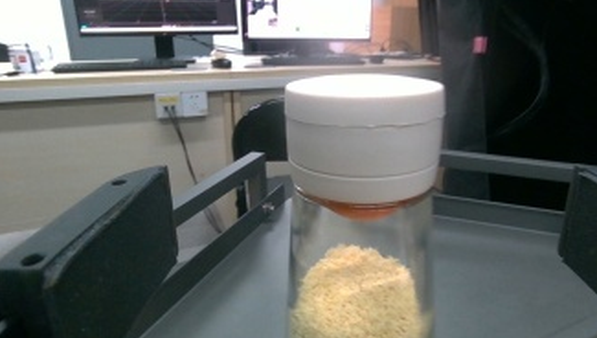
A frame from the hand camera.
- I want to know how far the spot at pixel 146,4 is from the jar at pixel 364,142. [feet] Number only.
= 5.6
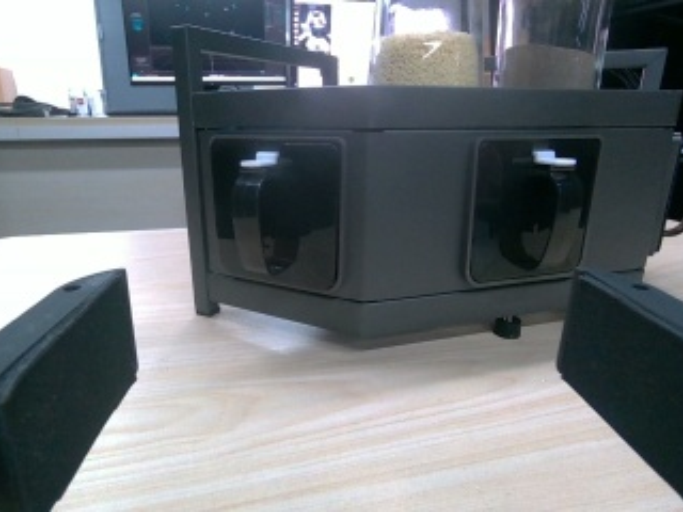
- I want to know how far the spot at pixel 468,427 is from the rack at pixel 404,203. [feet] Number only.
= 0.3
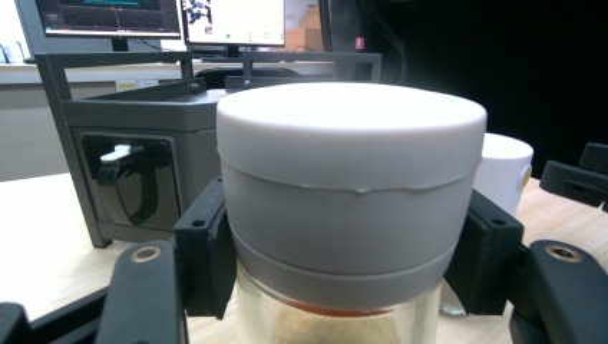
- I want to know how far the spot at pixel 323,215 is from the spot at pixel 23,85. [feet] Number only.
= 5.3
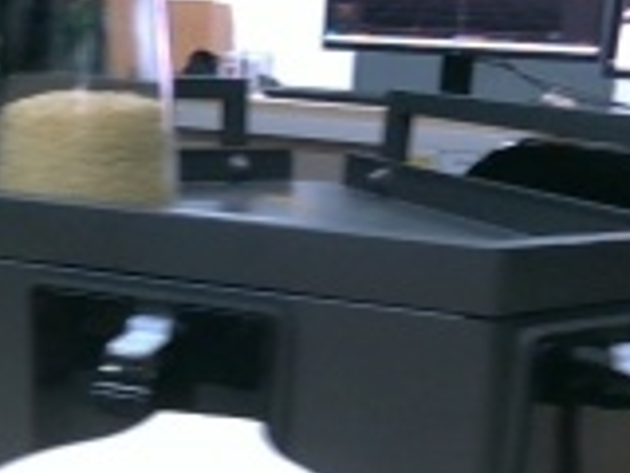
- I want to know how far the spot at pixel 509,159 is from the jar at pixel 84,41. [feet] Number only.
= 2.5
